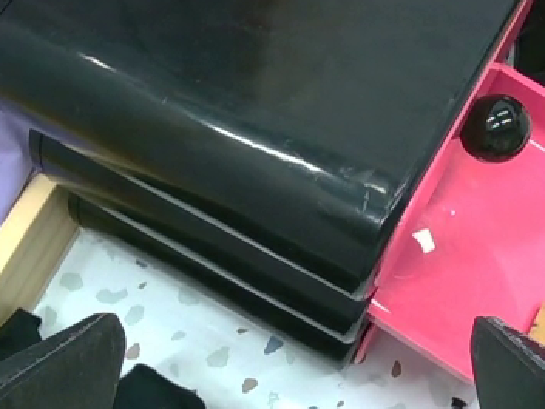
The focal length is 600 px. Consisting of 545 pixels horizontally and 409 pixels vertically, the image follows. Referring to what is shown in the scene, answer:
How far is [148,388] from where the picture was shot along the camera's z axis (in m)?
0.30

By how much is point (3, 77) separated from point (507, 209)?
10.08 inches

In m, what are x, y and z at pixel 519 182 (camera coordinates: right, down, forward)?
(0.142, -0.012, 0.334)

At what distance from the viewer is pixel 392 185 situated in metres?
0.21

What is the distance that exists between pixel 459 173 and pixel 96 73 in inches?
7.85

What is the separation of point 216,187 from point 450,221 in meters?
0.15

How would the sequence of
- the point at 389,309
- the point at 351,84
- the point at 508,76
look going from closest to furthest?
the point at 351,84, the point at 389,309, the point at 508,76

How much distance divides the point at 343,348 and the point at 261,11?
17.0 cm

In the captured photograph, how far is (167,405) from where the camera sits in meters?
0.29

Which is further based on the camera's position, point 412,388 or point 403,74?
point 412,388

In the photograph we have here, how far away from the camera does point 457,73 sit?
23.3 centimetres

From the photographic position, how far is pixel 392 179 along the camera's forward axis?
0.696ft

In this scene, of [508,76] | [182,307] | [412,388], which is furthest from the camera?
[182,307]

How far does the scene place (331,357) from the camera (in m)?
0.33

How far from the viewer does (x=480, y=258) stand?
315 mm

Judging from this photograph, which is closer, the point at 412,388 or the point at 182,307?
the point at 412,388

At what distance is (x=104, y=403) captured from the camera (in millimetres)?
137

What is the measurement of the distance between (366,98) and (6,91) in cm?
14.7

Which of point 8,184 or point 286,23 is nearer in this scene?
point 286,23

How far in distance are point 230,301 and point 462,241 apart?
13.9cm

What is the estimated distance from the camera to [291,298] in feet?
0.91

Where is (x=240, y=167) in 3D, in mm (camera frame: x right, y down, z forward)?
(-12, -14, 227)

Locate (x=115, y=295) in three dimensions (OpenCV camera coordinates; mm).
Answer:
(-99, 58, 391)
